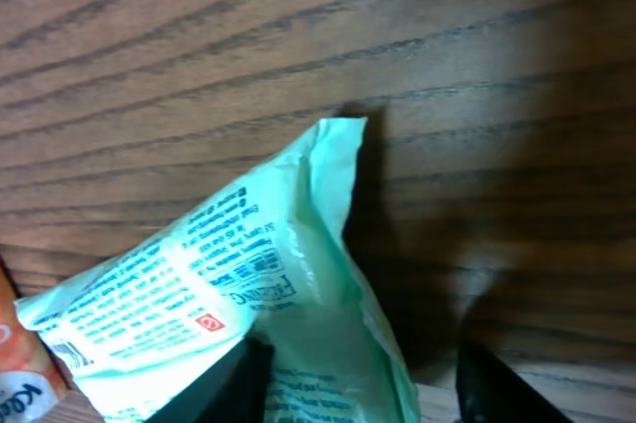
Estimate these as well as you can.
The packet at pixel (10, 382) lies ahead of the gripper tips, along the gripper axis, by 3.8 cm.
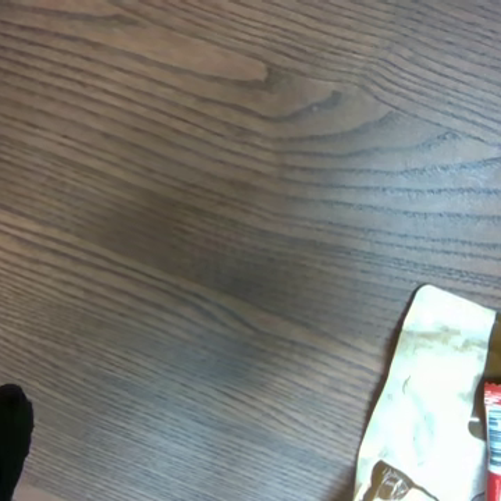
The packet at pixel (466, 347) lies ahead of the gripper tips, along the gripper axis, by 12.3 cm.
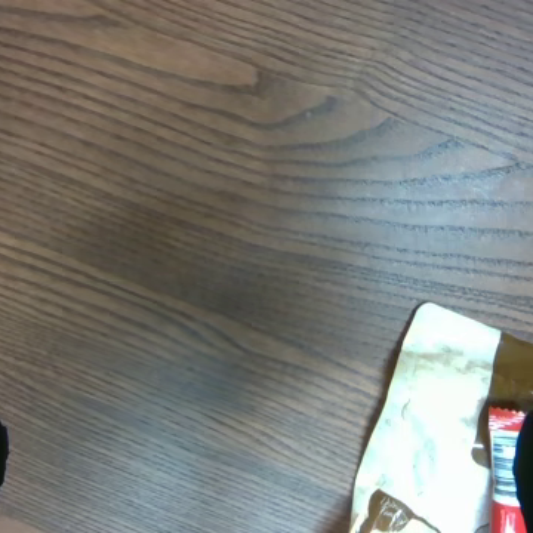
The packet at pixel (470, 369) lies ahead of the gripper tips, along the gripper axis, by 12.3 cm.
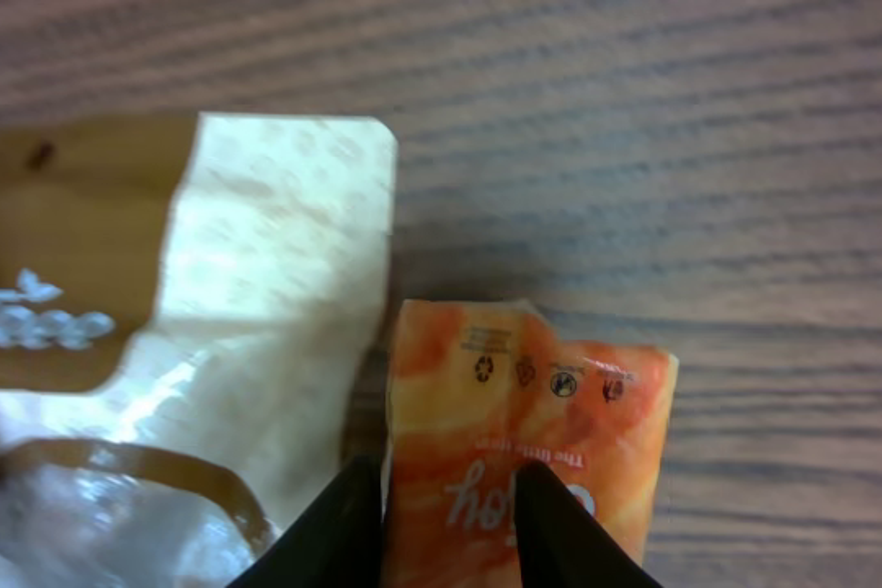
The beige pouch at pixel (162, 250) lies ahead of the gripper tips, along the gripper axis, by 2.7 cm.
